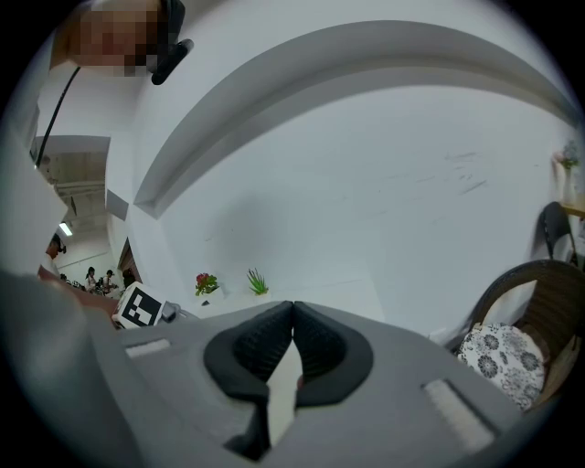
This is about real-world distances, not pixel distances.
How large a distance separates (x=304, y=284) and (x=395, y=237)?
34.4 centimetres

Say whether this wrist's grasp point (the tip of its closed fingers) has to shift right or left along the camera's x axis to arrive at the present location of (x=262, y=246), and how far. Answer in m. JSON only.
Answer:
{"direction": "left", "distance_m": 0.107}

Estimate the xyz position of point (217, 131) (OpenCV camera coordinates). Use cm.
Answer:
(-33.5, -45.2, 48.1)

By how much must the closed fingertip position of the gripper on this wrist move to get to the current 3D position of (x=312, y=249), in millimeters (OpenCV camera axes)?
(71, 3, 346)

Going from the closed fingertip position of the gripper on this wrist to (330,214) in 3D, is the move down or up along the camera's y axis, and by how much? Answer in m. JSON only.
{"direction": "up", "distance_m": 0.111}

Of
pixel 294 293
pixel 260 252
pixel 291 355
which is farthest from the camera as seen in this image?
pixel 260 252

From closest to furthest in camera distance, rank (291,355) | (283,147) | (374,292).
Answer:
(291,355)
(374,292)
(283,147)

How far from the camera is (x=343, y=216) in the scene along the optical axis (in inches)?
15.76

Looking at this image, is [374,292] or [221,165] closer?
[374,292]

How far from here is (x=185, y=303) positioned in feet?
2.77

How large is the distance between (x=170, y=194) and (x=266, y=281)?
2.633ft

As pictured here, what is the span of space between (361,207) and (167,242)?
1189mm

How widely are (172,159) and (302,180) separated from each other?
26.85 inches

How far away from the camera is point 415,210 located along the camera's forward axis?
32.6 centimetres

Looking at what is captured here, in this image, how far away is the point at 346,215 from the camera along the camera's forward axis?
396 millimetres

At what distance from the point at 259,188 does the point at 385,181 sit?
0.41m

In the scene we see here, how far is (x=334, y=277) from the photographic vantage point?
447 millimetres

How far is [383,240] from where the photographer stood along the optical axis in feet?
1.23

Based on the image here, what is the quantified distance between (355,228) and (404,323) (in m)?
0.44

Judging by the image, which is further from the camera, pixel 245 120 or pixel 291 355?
pixel 245 120

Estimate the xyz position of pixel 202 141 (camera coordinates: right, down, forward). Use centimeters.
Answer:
(-42.6, -43.5, 50.9)

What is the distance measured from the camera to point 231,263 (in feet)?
1.93

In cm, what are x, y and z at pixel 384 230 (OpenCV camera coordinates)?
(27.3, -0.8, 36.8)

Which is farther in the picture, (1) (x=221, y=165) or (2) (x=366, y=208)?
(1) (x=221, y=165)

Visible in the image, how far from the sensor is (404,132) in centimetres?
28.7

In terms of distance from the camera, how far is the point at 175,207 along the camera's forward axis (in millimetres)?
678

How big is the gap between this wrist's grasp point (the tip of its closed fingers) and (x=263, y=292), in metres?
0.40
